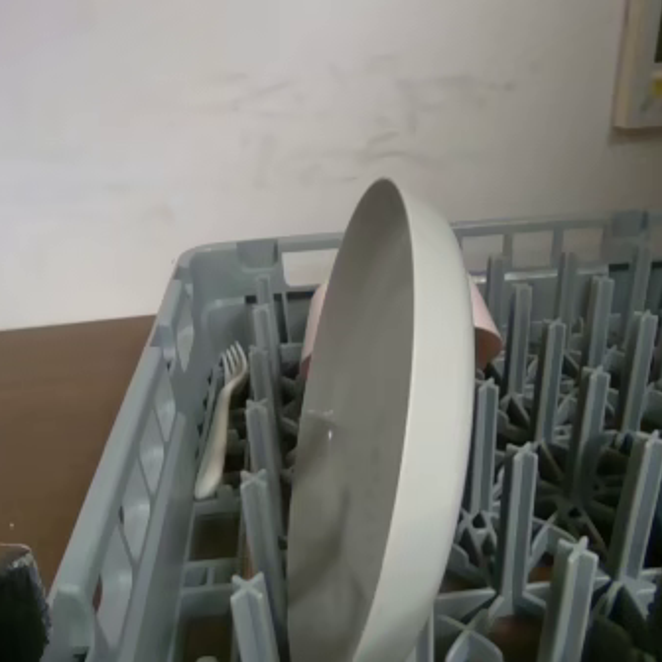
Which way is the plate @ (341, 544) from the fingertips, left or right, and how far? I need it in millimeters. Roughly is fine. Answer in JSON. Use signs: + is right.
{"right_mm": -3}
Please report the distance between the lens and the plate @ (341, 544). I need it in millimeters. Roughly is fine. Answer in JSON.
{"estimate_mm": 290}
